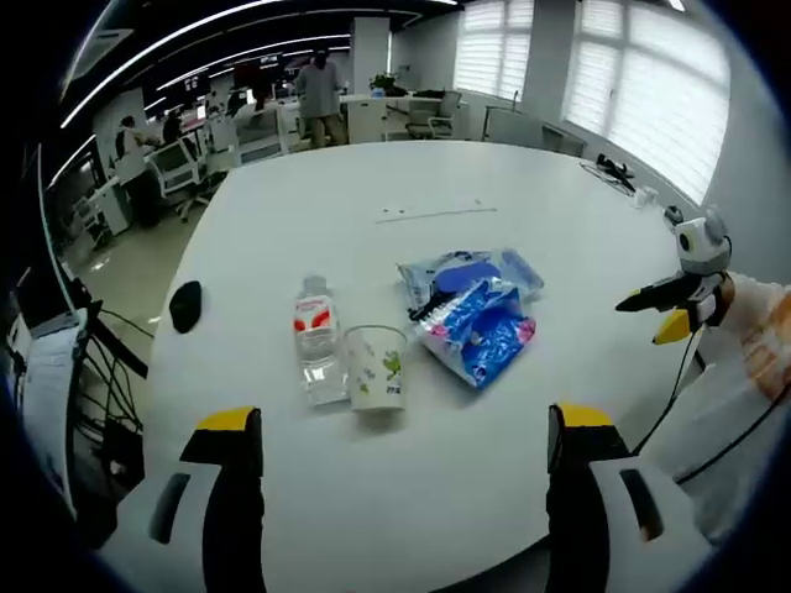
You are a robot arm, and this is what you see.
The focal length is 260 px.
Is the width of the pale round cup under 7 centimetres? yep
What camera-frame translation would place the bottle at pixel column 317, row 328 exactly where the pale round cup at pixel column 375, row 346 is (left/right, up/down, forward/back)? 6.6 centimetres right, 1.4 centimetres down, 2.0 centimetres back
